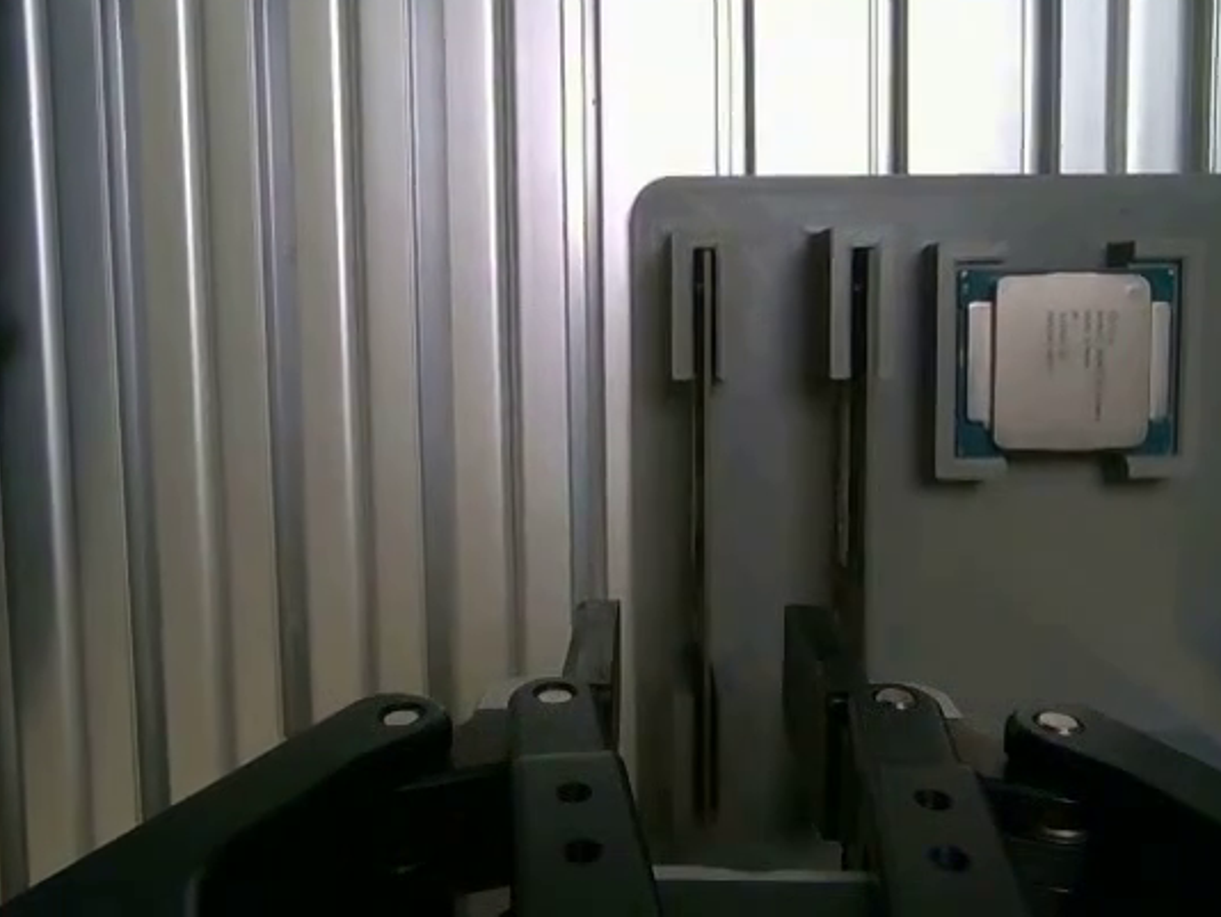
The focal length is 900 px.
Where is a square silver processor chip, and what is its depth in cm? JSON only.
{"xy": [1073, 332], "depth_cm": 21.3}
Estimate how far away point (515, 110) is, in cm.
23.4
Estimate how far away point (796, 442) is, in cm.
22.9
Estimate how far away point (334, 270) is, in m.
0.236
